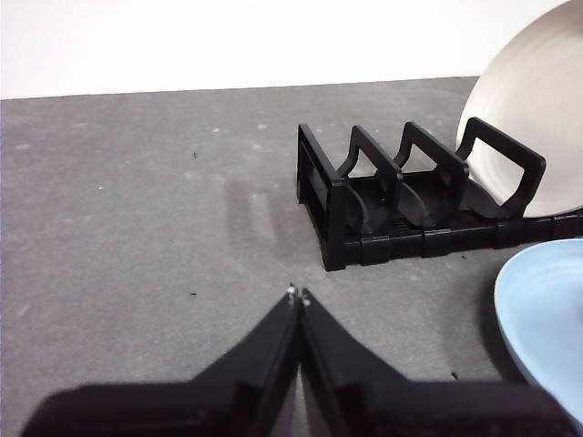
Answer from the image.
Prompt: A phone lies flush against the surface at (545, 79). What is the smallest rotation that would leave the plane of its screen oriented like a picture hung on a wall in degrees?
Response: 29

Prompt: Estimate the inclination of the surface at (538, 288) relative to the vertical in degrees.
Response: 67

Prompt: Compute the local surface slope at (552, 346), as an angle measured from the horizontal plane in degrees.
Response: 1

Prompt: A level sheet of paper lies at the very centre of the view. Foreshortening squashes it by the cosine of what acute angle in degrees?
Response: 57

